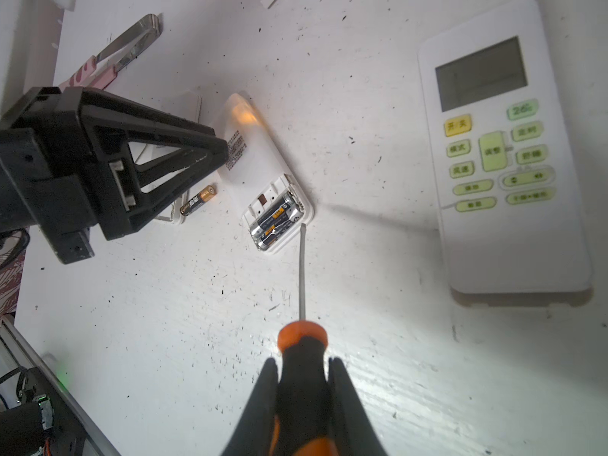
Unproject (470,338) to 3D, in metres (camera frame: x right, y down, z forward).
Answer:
(0.087, 0.054, 0.135)

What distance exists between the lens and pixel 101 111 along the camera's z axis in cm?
12.9

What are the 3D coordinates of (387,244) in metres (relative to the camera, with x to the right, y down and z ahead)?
(0.052, 0.010, 0.159)

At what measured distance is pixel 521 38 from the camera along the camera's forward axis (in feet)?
0.39

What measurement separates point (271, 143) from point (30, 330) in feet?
1.90

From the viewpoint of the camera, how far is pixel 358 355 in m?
0.16

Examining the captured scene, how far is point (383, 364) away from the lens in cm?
15.6

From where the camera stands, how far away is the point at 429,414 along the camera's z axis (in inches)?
5.59

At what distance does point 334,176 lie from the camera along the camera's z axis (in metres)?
0.18

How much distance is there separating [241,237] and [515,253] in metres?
0.18

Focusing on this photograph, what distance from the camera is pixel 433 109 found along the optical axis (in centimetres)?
13.7

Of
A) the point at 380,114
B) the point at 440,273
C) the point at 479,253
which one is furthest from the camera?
the point at 380,114

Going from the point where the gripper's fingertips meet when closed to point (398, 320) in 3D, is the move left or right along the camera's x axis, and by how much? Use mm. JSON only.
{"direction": "right", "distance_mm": 57}

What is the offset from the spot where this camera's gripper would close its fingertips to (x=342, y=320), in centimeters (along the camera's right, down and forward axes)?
(2.7, 0.8, 7.6)

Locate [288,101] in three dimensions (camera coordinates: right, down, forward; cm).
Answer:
(-1.2, -9.5, 20.5)

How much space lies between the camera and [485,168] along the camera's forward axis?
0.12 metres

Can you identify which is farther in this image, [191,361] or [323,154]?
[191,361]

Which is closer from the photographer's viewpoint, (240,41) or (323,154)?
(323,154)

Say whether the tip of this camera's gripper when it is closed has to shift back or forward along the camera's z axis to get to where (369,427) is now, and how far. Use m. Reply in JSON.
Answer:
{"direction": "back", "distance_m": 0.038}

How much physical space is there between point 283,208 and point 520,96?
0.463 feet

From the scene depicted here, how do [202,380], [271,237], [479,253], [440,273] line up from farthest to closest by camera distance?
[202,380] → [271,237] → [440,273] → [479,253]

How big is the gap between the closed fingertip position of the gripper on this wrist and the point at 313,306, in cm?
8.7

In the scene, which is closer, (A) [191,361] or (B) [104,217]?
(B) [104,217]

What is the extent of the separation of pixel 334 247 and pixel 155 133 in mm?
126

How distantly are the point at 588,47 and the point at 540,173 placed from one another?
0.07 m

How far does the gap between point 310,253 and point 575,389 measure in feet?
0.48

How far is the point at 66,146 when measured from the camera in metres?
0.12
